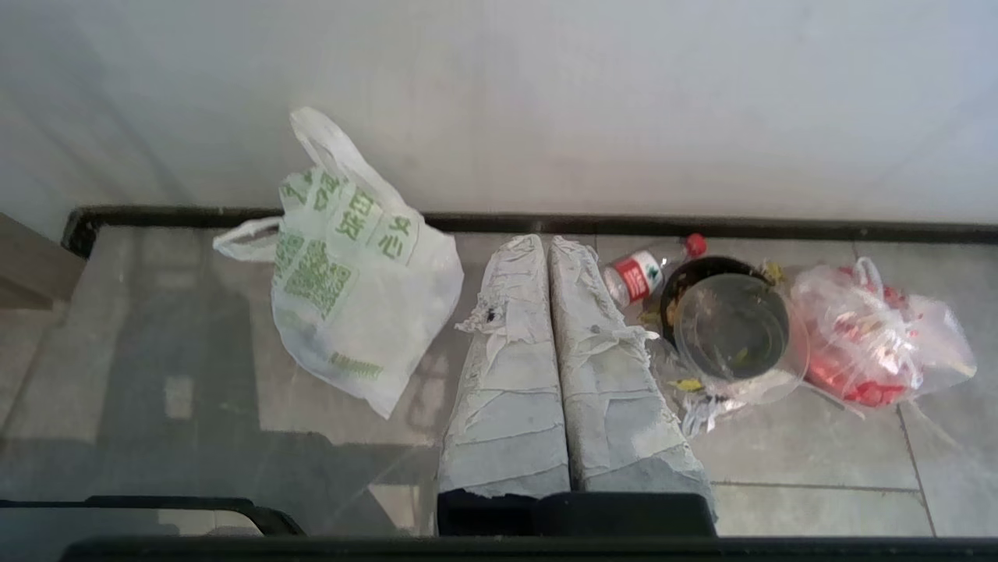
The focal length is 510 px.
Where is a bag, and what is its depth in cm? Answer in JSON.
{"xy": [369, 275], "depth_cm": 54.7}
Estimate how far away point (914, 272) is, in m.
0.772
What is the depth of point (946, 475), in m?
0.649
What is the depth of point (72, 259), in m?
0.763
